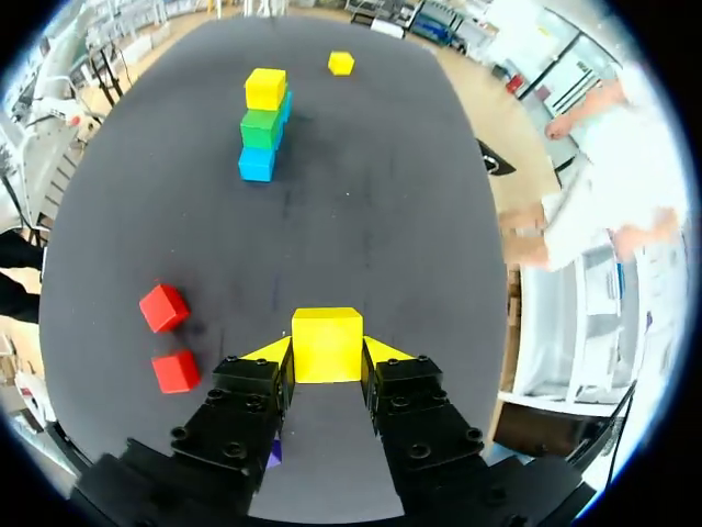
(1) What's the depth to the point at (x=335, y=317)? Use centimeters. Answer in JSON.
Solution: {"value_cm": 11}
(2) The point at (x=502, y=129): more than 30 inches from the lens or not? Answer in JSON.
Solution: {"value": true}
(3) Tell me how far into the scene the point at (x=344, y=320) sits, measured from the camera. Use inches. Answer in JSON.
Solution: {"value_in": 4}
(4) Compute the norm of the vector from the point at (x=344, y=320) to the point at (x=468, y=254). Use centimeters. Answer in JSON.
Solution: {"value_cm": 22}
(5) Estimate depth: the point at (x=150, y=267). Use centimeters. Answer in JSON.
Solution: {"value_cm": 18}
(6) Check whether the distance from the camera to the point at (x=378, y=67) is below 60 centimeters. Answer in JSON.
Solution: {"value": true}
